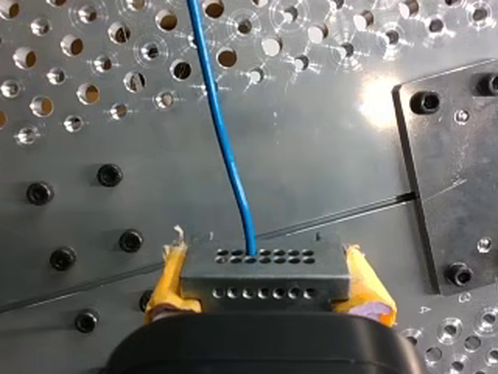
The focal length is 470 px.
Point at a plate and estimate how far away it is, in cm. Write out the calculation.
Location: (467, 170)
Edge pixels: (448, 69), (488, 284)
Apparent size = √((488 - 448)² + (284 - 69)²) = 219 px
Physical size ≈ 10.0 cm
Depth = focal length × physical size / apparent size = 470 × 10.0 / 219 = 21.5 cm
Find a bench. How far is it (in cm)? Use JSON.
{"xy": [383, 102], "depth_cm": 20.7}
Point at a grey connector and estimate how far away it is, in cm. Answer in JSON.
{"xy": [260, 267], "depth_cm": 11.5}
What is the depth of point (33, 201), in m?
0.200
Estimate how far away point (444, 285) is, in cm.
22.1
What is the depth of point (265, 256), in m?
0.119
